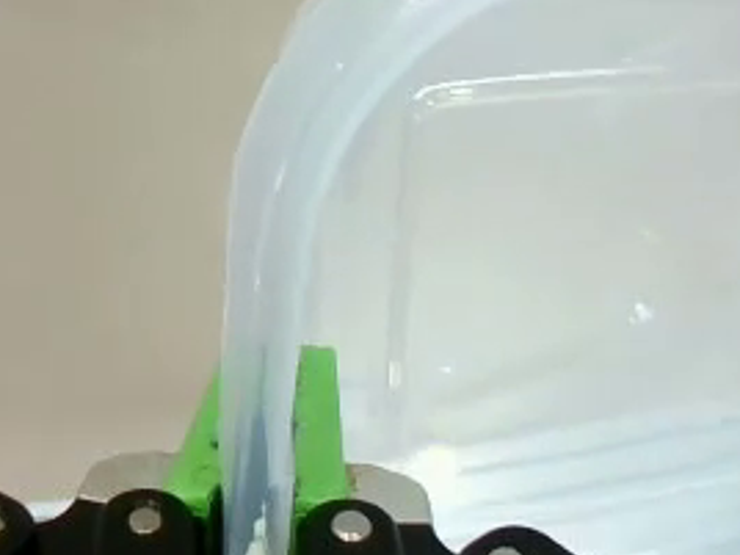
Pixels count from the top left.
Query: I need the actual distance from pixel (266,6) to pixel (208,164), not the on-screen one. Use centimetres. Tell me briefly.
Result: Between pixel (266,6) and pixel (208,164), the distance is 6.3 cm.
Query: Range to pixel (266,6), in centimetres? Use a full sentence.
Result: Seen from the camera, pixel (266,6) lies at a depth of 35.0 cm.
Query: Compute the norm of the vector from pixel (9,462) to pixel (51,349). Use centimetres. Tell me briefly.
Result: As the crow flies, pixel (9,462) to pixel (51,349) is 6.0 cm.
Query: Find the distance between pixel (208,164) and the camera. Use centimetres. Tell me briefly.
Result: The camera depth at pixel (208,164) is 36.9 cm.
